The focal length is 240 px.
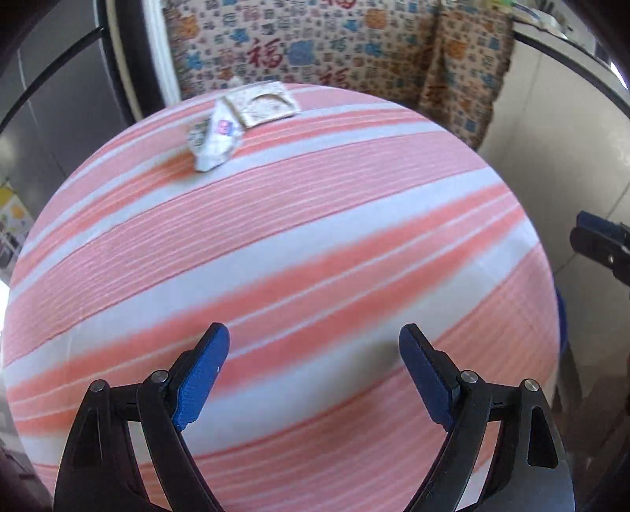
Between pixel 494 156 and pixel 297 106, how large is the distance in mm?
771

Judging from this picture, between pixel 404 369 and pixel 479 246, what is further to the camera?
pixel 479 246

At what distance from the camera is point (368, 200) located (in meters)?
0.171

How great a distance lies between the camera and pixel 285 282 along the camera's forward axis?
0.435 feet

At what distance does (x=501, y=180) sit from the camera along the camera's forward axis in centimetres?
20.3

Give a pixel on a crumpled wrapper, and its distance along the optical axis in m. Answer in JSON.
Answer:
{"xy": [215, 138], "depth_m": 0.169}

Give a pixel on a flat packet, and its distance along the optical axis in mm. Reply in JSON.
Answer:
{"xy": [265, 103], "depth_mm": 235}

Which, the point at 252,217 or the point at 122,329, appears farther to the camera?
the point at 252,217

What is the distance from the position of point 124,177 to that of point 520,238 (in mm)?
409

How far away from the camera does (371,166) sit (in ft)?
0.646

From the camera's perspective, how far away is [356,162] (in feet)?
0.654

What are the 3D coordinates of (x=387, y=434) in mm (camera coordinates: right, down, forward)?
(34, 80, 86)

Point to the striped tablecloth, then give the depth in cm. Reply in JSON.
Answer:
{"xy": [315, 244], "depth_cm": 14.7}

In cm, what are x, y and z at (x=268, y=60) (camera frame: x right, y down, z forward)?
(-14.5, -65.6, 59.2)

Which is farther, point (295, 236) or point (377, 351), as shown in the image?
point (295, 236)

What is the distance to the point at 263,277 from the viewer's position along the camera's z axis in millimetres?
134

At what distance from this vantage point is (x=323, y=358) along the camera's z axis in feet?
0.357

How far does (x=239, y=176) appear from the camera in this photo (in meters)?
0.190

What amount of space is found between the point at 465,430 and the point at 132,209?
10.19 inches

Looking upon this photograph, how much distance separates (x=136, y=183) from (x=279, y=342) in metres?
0.221
